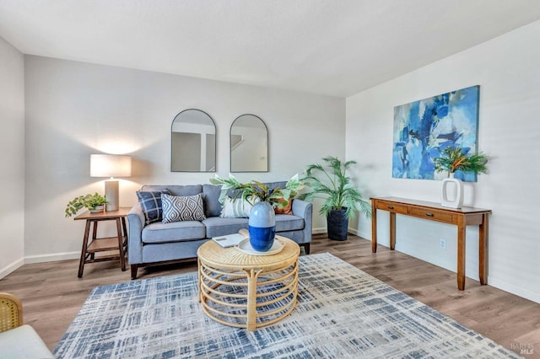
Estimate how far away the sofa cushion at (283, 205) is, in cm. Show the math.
Opposite edges: (274, 207), (292, 207)
True span ≈ 23.5 cm
Span in pixels = 292 - 274 = 18 px
Focal length ≈ 260 px
Distance from the camera = focal length × true span / span in pixels = 260 × 23.5 / 18 = 339.4 cm
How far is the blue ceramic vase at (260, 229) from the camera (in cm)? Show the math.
Opposite edges: (261, 201), (261, 252)
True span ≈ 37.6 cm
Span in pixels = 252 - 201 = 51 px
Distance from the camera = focal length × true span / span in pixels = 260 × 37.6 / 51 = 191.7 cm
